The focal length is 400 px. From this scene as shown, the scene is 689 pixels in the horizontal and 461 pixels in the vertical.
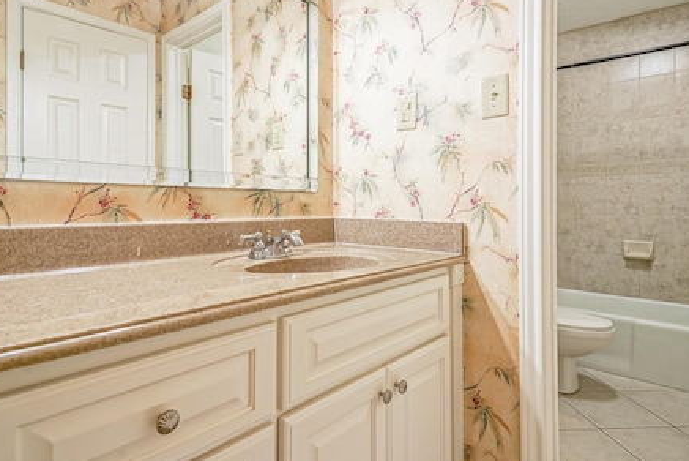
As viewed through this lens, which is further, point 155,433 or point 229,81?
point 229,81

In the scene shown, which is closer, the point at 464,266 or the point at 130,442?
the point at 130,442

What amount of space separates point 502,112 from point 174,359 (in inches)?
40.0

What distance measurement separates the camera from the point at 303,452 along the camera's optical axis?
2.39 ft

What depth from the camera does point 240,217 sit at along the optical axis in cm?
126

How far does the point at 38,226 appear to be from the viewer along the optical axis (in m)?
0.83

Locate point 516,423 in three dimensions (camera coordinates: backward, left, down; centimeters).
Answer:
(-115, -47, 52)

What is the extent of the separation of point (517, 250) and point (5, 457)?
1092 millimetres

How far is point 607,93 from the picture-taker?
2830mm

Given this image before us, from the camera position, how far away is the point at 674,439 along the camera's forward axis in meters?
1.81

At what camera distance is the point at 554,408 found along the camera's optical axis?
1.11 meters

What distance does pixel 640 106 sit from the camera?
271 centimetres

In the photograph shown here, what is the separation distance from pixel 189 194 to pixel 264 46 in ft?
1.91

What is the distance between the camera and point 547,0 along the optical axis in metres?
1.03

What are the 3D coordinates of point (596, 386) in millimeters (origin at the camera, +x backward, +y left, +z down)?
(-2310, -1378, 838)

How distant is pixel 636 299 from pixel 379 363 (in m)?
2.57

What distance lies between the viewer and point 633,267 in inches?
109

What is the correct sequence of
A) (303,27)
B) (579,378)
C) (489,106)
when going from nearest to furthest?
(489,106), (303,27), (579,378)

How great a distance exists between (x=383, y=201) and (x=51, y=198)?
0.96 meters

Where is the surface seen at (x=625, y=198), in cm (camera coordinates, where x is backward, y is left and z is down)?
(-278, -190, -24)

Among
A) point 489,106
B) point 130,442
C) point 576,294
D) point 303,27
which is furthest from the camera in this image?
point 576,294

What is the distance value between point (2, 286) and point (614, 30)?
3.59 meters

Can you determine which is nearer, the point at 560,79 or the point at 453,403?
the point at 453,403
